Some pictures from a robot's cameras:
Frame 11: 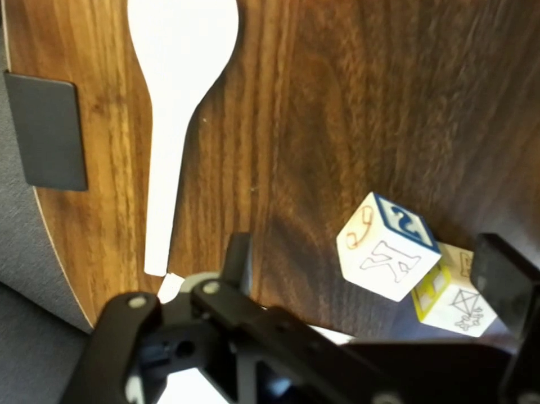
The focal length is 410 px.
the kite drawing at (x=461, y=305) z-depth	18.0 centimetres
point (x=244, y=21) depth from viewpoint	15.1 centimetres
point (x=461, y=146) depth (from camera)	17.3 centimetres
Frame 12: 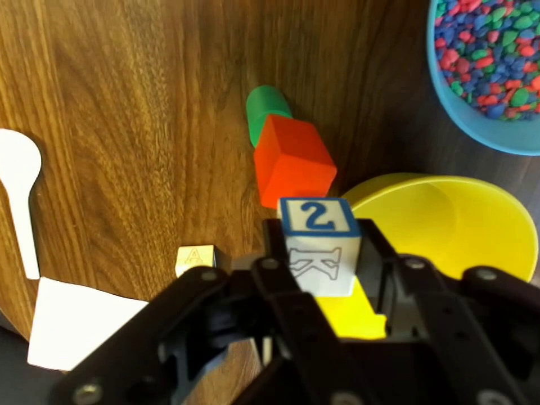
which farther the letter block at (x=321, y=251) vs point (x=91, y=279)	Point (x=91, y=279)
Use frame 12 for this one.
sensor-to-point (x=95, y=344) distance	40.7 centimetres
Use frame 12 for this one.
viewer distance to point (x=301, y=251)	15.8 centimetres
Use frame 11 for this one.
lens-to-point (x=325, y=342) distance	8.7 centimetres
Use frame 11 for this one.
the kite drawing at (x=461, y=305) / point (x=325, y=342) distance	12.0 centimetres
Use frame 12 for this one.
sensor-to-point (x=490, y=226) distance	33.0 centimetres
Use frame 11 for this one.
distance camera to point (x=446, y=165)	17.8 centimetres
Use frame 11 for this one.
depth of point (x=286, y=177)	18.4 centimetres
